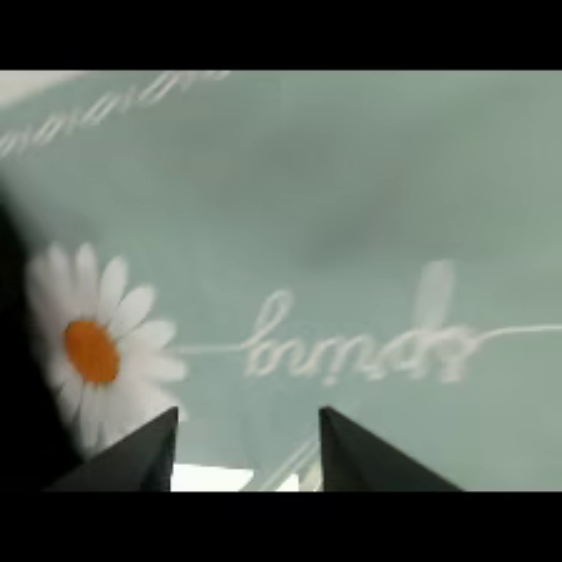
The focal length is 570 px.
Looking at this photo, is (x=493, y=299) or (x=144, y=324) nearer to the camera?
(x=493, y=299)

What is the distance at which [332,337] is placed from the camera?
0.238 meters

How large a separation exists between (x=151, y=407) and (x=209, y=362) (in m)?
0.050

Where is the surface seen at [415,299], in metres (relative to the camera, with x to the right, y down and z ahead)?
(0.064, -0.005, 0.217)

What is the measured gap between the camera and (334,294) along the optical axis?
23.3 cm

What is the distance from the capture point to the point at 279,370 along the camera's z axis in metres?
0.256

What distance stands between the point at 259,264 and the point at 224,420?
82 millimetres

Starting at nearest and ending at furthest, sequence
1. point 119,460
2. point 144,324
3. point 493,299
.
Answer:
point 119,460 < point 493,299 < point 144,324

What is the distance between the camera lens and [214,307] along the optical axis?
0.265m

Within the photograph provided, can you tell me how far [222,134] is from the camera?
24.0 cm

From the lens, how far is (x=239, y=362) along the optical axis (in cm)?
26.6

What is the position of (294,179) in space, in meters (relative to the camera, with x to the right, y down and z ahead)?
(0.020, -0.053, 0.229)

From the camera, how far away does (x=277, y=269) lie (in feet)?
0.799

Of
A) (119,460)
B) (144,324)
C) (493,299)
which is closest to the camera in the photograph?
(119,460)

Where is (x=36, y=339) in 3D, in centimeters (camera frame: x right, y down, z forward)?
(-12.0, 1.6, 33.4)

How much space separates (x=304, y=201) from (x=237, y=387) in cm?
9.4

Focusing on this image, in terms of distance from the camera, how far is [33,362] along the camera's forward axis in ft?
1.109

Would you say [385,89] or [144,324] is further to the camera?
[144,324]

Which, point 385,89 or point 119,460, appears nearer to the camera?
point 119,460

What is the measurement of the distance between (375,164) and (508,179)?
0.045 metres

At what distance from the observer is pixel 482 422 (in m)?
0.216

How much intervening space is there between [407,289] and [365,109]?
68 millimetres

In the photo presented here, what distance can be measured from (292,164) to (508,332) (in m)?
0.102
